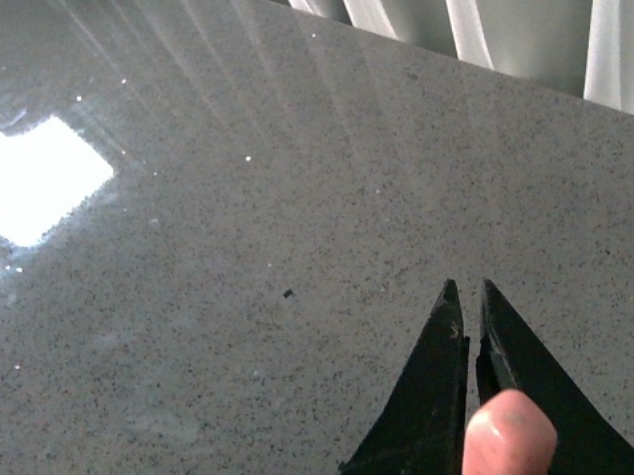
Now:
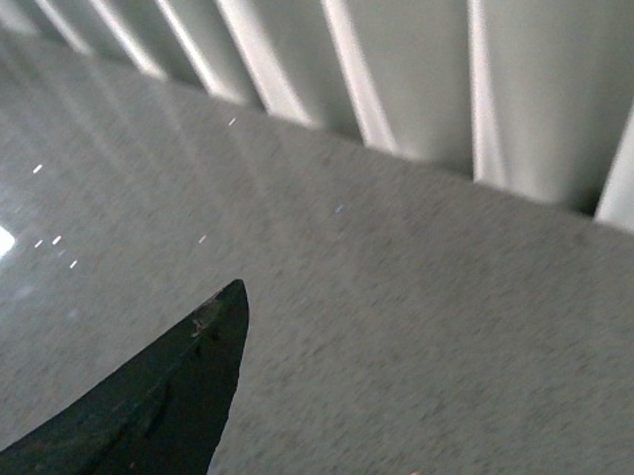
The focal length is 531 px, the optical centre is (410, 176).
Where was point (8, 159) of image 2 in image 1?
[97, 73]
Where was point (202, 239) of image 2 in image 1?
[280, 153]
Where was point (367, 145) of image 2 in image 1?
[460, 57]
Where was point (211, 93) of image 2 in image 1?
[293, 6]
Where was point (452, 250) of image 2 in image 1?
[555, 173]
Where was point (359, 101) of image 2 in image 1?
[454, 5]
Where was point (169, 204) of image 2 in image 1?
[248, 118]
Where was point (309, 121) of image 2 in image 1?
[396, 33]
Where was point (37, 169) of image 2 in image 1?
[122, 83]
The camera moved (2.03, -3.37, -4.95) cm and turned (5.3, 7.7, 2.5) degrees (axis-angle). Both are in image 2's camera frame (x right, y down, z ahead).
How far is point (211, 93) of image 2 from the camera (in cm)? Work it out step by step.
In image 1: (293, 6)
Lens distortion: small
With the camera's turn undone = (293, 6) rotated by (-5.3, -7.7, -2.5) degrees = (213, 60)
Disparity in y = 60 - 93 = -33 px
Pixels from centre = 60 - 176 = -116 px
Depth = (focal length * move down - pixels from centre * move ahead) / disparity = (531 * (-3.37) - (-116) * (-4.95)) / (-33) = (-1789.47 - 574.2) / (-33) = -2363.67 / (-33) = 71.6 cm
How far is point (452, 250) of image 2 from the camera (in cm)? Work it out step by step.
In image 1: (555, 173)
Lens distortion: small
With the camera's turn undone = (555, 173) rotated by (-5.3, -7.7, -2.5) degrees = (482, 217)
Disparity in y = 217 - 250 = -33 px
Pixels from centre = 217 - 176 = 41 px
Depth = (focal length * move down - pixels from centre * move ahead) / disparity = (531 * (-3.37) - 41 * (-4.95)) / (-33) = (-1789.47 - (-202.95)) / (-33) = -1586.52 / (-33) = 48.1 cm
